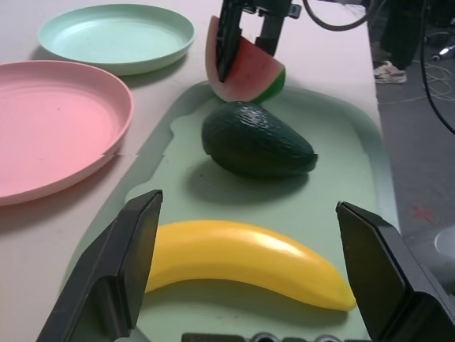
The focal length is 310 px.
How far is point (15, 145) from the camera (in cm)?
26.8
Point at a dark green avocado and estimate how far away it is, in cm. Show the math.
Pixel: (248, 141)
Edge pixels: (238, 173), (277, 118)
Size in pixels = √((277 − 238)² + (173 − 118)²) = 67 px
Real size ≈ 5.2 cm
Depth = focal length × real size ÷ size in pixels = 310 × 5.2 ÷ 67 = 24.1 cm
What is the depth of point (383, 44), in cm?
217.6
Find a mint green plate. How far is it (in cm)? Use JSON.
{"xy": [121, 39], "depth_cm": 43.3}
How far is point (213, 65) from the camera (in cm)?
31.8
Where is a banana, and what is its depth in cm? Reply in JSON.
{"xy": [198, 249], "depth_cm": 18.1}
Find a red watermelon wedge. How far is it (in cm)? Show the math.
Pixel: (256, 77)
Edge pixels: (217, 94), (253, 44)
Size in pixels = √((253 − 217)² + (94 − 44)²) = 62 px
Real size ≈ 6.2 cm
Depth = focal length × real size ÷ size in pixels = 310 × 6.2 ÷ 62 = 31.0 cm
